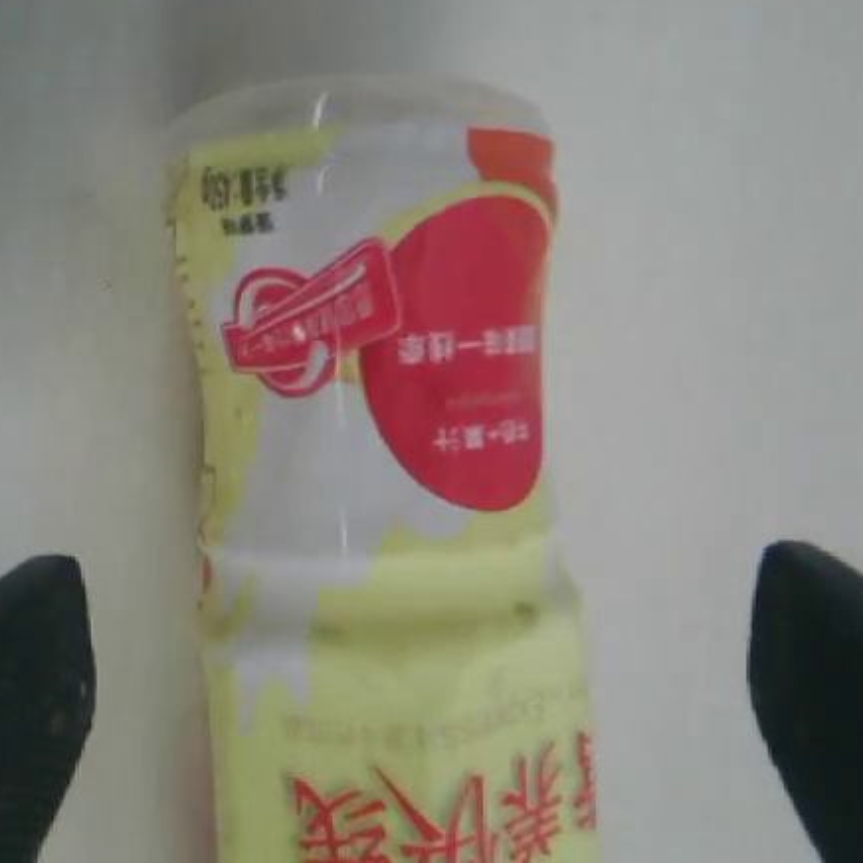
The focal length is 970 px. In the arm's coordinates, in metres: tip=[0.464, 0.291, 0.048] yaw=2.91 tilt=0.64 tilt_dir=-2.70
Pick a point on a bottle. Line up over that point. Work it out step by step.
Bottle: pixel (383, 507)
Going straight down, the gripper lands at: (359, 596)
Gap right in the image ≈ 0.004 m
Gap up in the image ≈ 0.012 m
Image right, in the arm's axes = (cos(yaw), sin(yaw)) = (cos(2.91), sin(2.91)) = (-0.973, 0.230)
Image up, in the arm's axes = (-sin(yaw), cos(yaw)) = (-0.230, -0.973)
Move = gap right × image right + gap up × image up = 0.004 × (-0.973, 0.230) + 0.012 × (-0.230, -0.973) = (-0.007, -0.011) m
New position = tip + move = (0.464, 0.291) + (-0.007, -0.011) = (0.457, 0.280) m
Length of the move = √((-0.007)² + (-0.011)²) = 0.013 m
Already lined up (within 0.02 m)? 0.013 < 0.02, so yes
